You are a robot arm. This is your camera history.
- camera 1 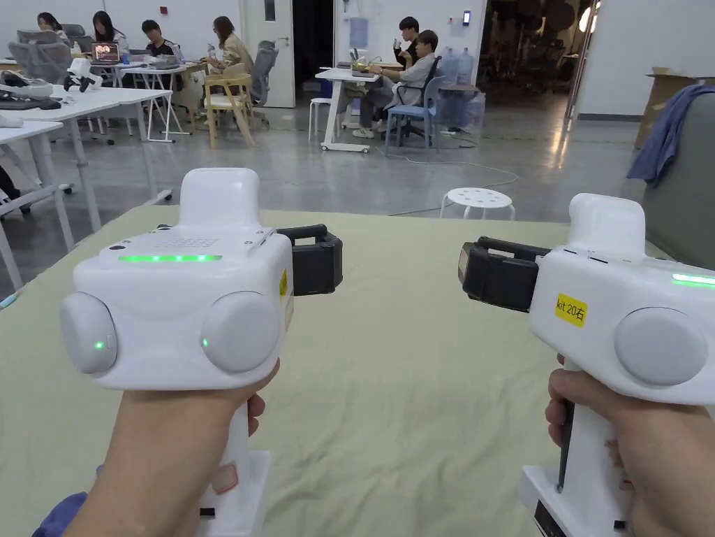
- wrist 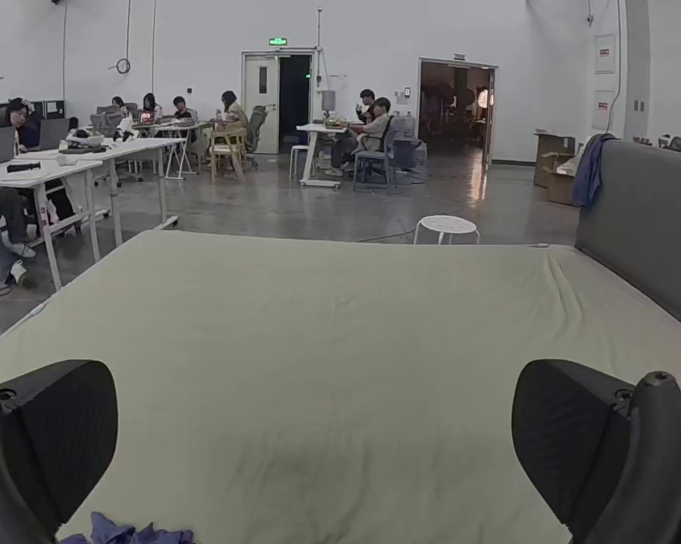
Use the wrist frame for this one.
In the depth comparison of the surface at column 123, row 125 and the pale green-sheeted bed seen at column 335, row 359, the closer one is the pale green-sheeted bed seen at column 335, row 359.
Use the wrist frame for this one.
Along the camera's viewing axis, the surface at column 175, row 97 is 564 cm out.
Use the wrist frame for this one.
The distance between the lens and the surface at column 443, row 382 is 78 cm.
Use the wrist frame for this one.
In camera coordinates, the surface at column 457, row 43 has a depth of 600 cm.
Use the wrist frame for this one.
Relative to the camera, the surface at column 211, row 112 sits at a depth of 642 cm.
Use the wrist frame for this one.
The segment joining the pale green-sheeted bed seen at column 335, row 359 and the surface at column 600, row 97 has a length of 852 cm.
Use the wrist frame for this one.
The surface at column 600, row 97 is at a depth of 602 cm.
